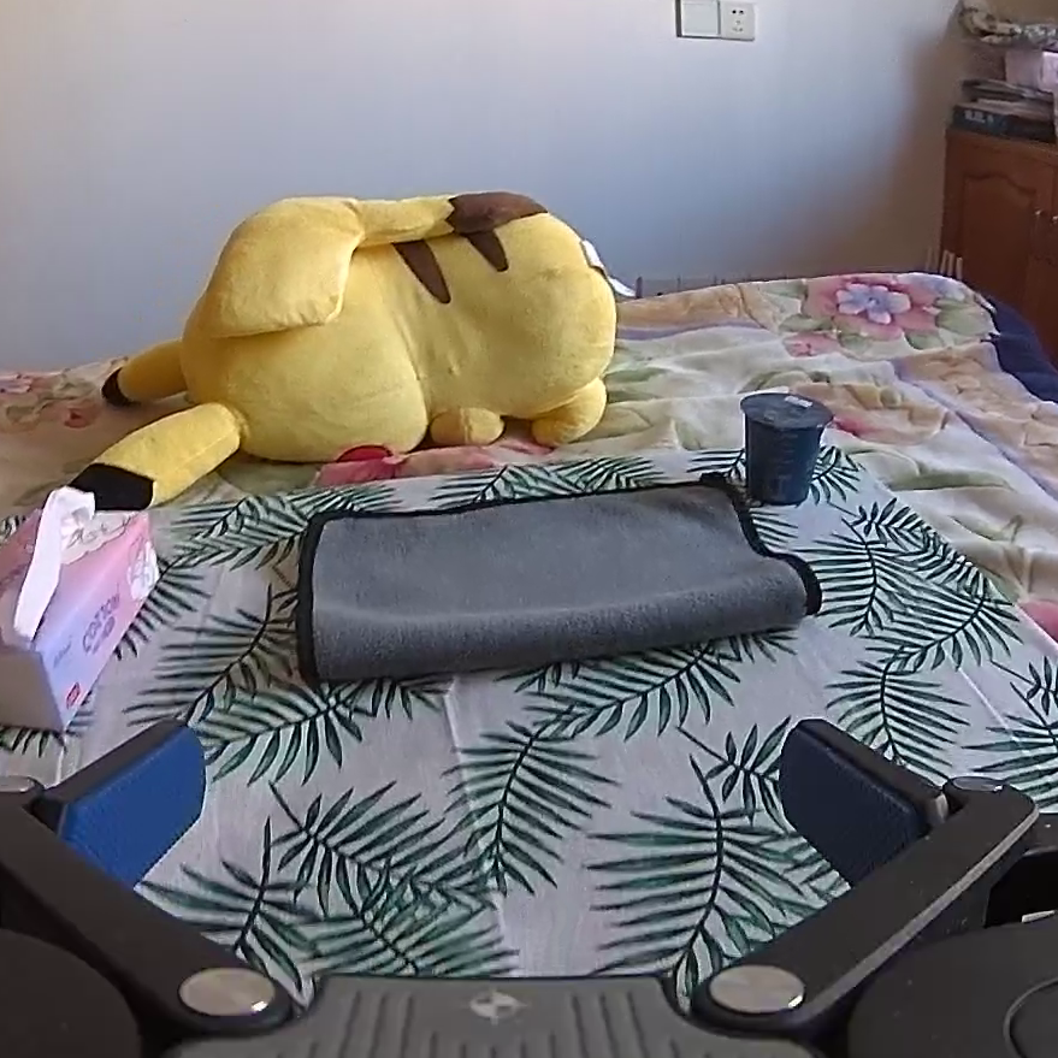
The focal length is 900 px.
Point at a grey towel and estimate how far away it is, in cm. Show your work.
Position in the image: (506, 586)
Opposite edges: (300, 601), (796, 560)
Size in the image = sqrt((796 - 300)**2 + (601 - 560)**2) = 498 px
True size ~ 29.1 cm
Depth = focal length * true size / size in the image = 900 * 29.1 / 498 = 52.6 cm
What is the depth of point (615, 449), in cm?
78.4
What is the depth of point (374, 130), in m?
1.61
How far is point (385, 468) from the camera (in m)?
0.73
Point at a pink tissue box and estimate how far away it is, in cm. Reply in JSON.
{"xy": [31, 684], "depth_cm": 41.4}
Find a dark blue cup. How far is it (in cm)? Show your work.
Position in the image: (780, 423)
Opposite edges: (786, 392), (786, 504)
Size in the image = 504 - 392 = 112 px
True size ~ 8.3 cm
Depth = focal length * true size / size in the image = 900 * 8.3 / 112 = 66.7 cm
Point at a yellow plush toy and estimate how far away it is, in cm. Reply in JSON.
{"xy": [346, 325], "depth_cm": 72.2}
